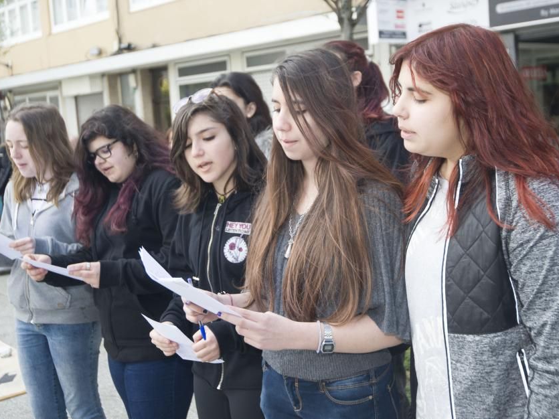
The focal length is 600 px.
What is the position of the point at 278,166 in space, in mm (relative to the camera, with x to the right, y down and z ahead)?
(-2, -147, 2088)

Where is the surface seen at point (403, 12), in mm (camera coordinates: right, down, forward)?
(1384, -2203, 6762)

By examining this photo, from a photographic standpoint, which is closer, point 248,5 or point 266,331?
point 266,331

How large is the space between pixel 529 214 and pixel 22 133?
8.77ft

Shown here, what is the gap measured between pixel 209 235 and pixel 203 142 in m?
0.38

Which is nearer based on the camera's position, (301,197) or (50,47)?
(301,197)

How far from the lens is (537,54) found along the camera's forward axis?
25.1 feet

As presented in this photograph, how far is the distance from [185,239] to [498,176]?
1434mm

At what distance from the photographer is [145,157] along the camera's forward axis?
9.74 feet

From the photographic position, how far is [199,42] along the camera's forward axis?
38.3 feet

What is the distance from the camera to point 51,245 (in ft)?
10.1

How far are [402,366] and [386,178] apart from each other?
1.70 m

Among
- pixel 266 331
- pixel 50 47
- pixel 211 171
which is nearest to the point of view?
pixel 266 331

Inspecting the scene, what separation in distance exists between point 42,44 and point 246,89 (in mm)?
14969

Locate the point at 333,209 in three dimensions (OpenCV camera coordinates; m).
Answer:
(0.16, 0.00, 1.84)

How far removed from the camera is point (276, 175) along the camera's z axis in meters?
2.09

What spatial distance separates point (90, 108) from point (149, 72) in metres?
2.76

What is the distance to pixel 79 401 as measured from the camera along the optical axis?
3.06 meters

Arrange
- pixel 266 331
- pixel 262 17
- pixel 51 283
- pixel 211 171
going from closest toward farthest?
pixel 266 331 → pixel 211 171 → pixel 51 283 → pixel 262 17

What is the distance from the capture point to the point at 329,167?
1903 mm

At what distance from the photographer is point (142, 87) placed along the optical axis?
46.9ft

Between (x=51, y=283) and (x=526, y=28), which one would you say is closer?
(x=51, y=283)

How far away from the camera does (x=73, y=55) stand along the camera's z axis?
621 inches
